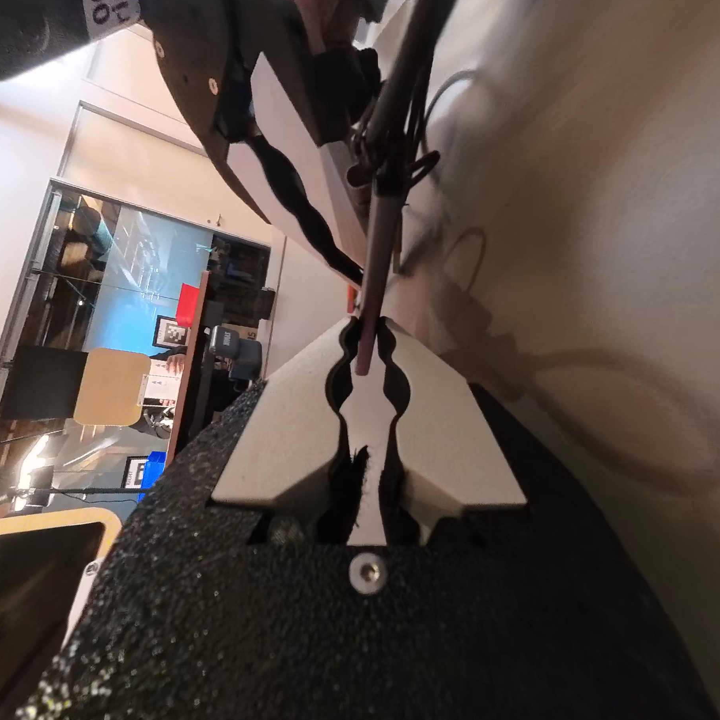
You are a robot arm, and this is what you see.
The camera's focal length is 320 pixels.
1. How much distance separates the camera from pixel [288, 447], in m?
About 0.076m.
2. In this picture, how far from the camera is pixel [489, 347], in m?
About 0.126m.
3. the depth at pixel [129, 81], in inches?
About 140.8in.
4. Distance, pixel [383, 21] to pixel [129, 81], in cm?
About 507.7cm.
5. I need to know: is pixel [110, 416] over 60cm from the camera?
Yep.
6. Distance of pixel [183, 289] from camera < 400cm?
Yep.
